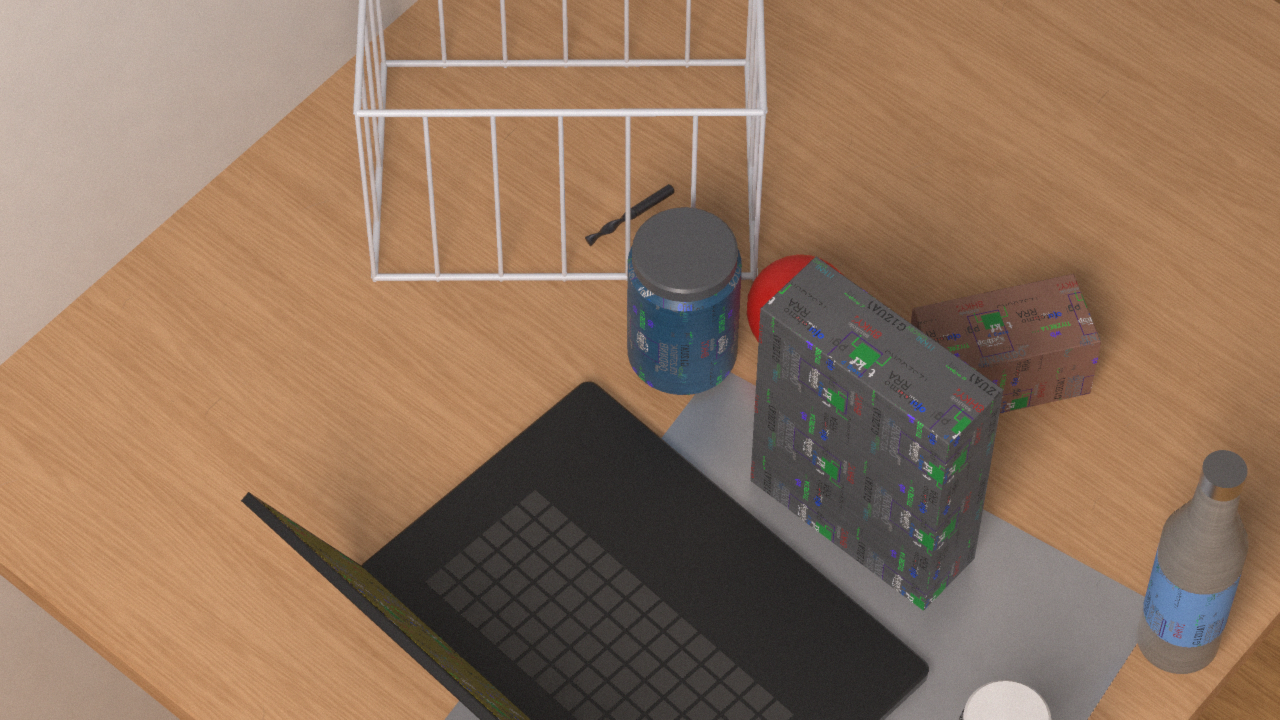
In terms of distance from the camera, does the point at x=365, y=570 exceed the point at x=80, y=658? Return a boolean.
false
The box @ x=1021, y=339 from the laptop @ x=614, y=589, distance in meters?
0.36m
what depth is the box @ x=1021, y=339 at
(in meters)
2.52m
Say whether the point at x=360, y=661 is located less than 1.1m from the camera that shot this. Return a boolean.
false
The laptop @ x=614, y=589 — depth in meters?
2.47m
